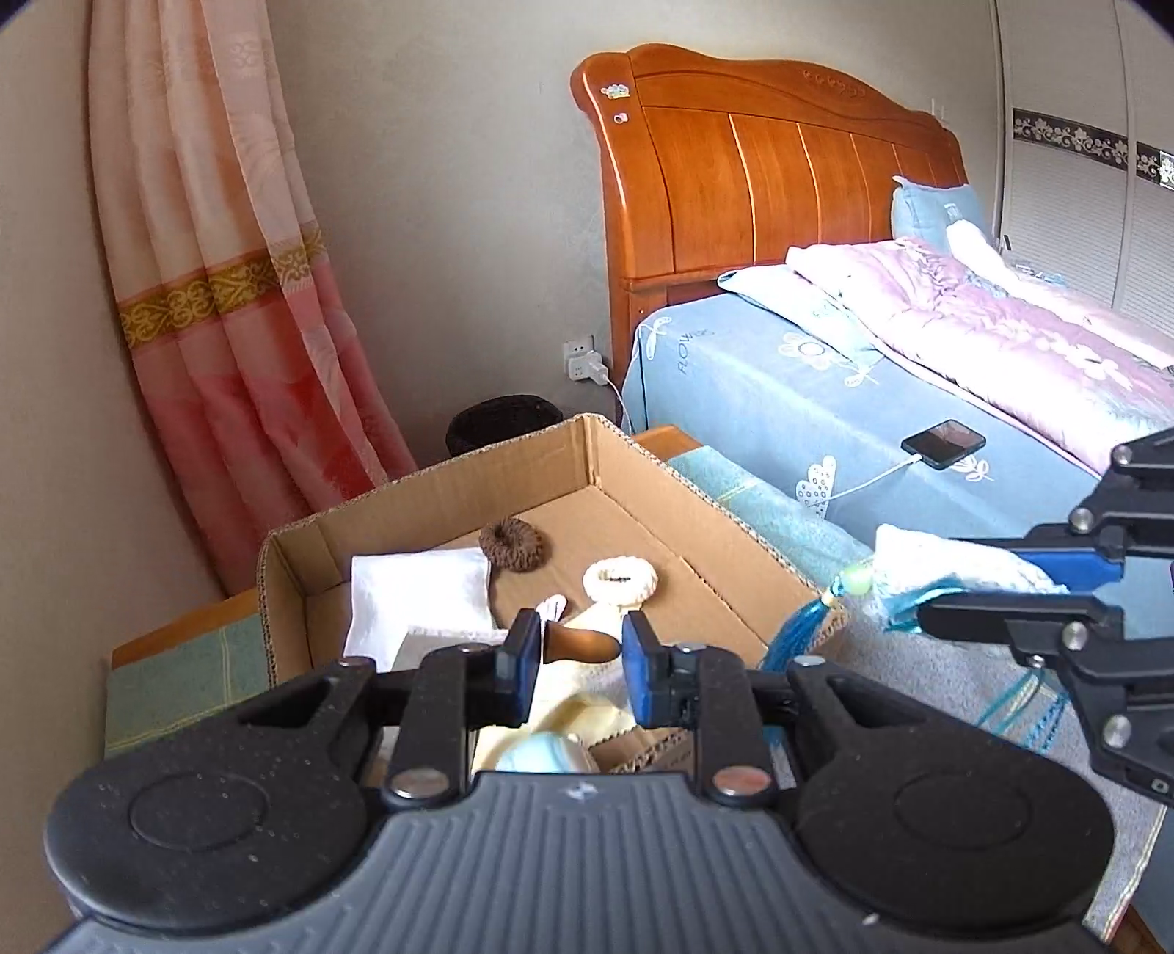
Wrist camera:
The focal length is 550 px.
### Locate the pink curtain and estimate the distance from the camera (centimetres).
(221, 294), 54.4 cm

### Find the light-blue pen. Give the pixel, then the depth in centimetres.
I don't see the light-blue pen anywhere in the frame.

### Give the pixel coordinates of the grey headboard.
I don't see any grey headboard in this image.

### Tell me how far into the scene the charging phone sits, measured from the camera. (in centimetres)
The depth is 65.0 cm.

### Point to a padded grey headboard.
I can't spot any padded grey headboard.

### Find a wooden headboard. Give the pixel, then the depth in centimetres.
(771, 169), 112.2 cm

